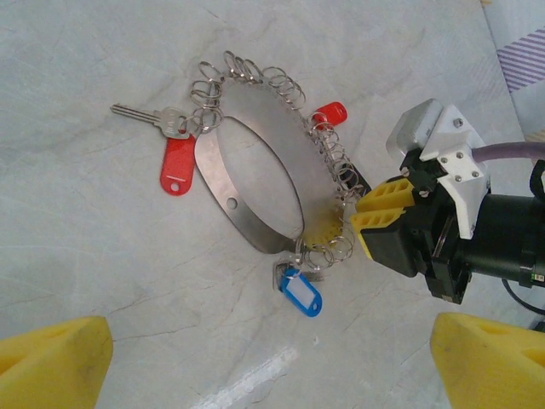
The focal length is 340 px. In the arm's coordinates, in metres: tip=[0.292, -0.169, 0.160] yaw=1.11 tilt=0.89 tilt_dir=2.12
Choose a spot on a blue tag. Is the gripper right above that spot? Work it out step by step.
Blue tag: pixel (302, 294)
Where the gripper would land: (143, 313)
Error right in the image: about 0.123 m
Error up in the image: about 0.011 m
Image right, in the arm's axes = (cos(yaw), sin(yaw)) = (cos(1.11), sin(1.11)) = (0.445, 0.896)
Image up, in the arm's axes = (-sin(yaw), cos(yaw)) = (-0.896, 0.445)
Move = error right * image right + error up * image up = 0.123 * (0.445, 0.896) + 0.011 * (-0.896, 0.445) = (0.045, 0.115) m
Goal = tip + move = (0.292, -0.169) + (0.045, 0.115) = (0.337, -0.054) m
Distance to move = sqrt(0.045^2 + 0.115^2) = 0.123 m
Lined up (within 0.02 m)? 0.123 >= 0.02, so no
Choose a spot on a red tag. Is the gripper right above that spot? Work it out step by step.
Red tag: pixel (329, 112)
Where the gripper would land: (143, 313)
Error right in the image: about 0.153 m
Error up in the image: about 0.179 m
Image right, in the arm's axes = (cos(yaw), sin(yaw)) = (cos(1.11), sin(1.11)) = (0.445, 0.896)
Image up, in the arm's axes = (-sin(yaw), cos(yaw)) = (-0.896, 0.445)
Move = error right * image right + error up * image up = 0.153 * (0.445, 0.896) + 0.179 * (-0.896, 0.445) = (-0.092, 0.217) m
Goal = tip + move = (0.292, -0.169) + (-0.092, 0.217) = (0.200, 0.048) m
Distance to move = sqrt((-0.092)^2 + 0.217^2) = 0.236 m
Lined up (within 0.02 m)? 0.236 >= 0.02, so no
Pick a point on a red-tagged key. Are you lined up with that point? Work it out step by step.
Red-tagged key: pixel (176, 162)
Where the gripper would land: (143, 313)
Error right in the image: about 0.012 m
Error up in the image: about 0.101 m
Image right, in the arm's axes = (cos(yaw), sin(yaw)) = (cos(1.11), sin(1.11)) = (0.445, 0.896)
Image up, in the arm's axes = (-sin(yaw), cos(yaw)) = (-0.896, 0.445)
Move = error right * image right + error up * image up = 0.012 * (0.445, 0.896) + 0.101 * (-0.896, 0.445) = (-0.085, 0.056) m
Goal = tip + move = (0.292, -0.169) + (-0.085, 0.056) = (0.207, -0.113) m
Distance to move = sqrt((-0.085)^2 + 0.056^2) = 0.102 m
Lined up (within 0.02 m)? 0.102 >= 0.02, so no
